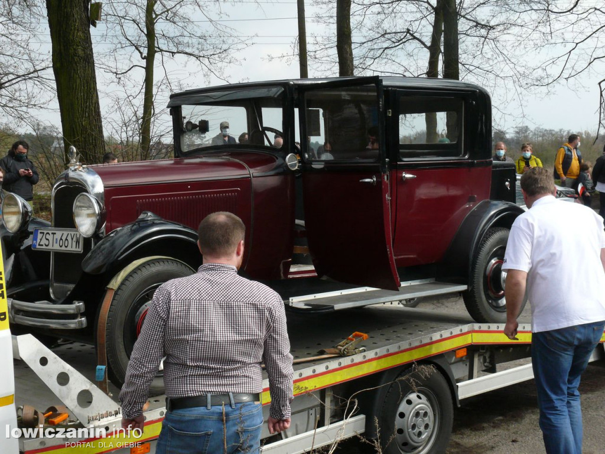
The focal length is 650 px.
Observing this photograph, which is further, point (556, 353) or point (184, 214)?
point (184, 214)

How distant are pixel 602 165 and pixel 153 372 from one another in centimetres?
931

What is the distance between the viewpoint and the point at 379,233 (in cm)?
428

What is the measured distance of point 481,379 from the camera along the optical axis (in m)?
4.62

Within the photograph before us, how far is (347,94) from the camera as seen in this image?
4484mm

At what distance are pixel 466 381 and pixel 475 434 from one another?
48cm

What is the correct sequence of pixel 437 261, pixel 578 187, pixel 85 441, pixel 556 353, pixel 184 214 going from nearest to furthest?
pixel 85 441, pixel 556 353, pixel 184 214, pixel 437 261, pixel 578 187

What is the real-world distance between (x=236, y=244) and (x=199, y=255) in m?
1.61

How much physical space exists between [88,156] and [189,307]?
640cm

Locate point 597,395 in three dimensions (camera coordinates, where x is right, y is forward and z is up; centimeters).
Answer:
(246, 540, -141)

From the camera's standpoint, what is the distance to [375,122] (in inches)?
172

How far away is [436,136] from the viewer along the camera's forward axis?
4.92 meters

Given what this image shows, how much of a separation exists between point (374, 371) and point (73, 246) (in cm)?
200

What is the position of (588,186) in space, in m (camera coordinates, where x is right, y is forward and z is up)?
(5.37, 12.12, 0.76)

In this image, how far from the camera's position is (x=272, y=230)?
4.64 metres

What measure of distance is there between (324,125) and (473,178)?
132 centimetres

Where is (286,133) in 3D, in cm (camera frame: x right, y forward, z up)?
(-12, 472, 68)

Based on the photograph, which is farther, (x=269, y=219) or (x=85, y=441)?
(x=269, y=219)

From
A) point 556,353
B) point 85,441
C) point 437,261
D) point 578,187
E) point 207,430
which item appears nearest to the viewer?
point 207,430

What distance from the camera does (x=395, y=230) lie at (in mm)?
4641

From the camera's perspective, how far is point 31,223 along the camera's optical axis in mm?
4652

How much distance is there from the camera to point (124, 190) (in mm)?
3996
